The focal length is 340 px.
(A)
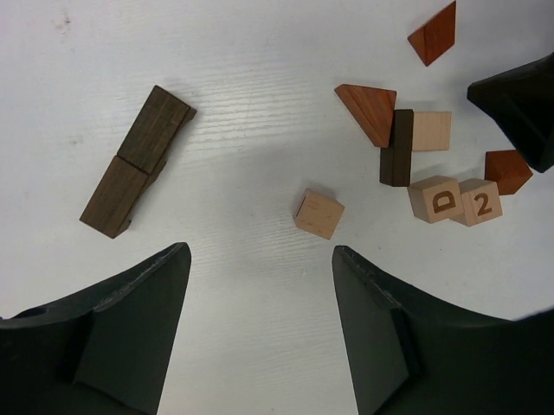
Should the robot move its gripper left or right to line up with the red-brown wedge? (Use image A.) right
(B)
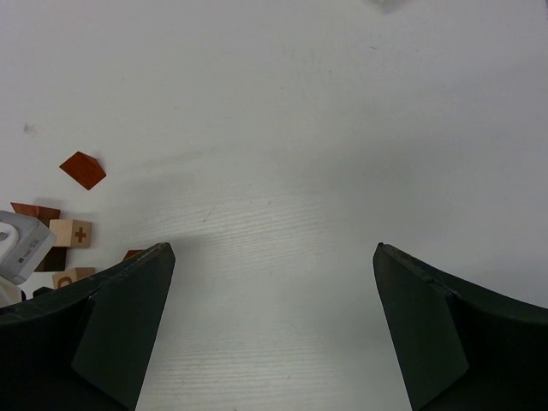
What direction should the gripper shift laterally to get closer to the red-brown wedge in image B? left
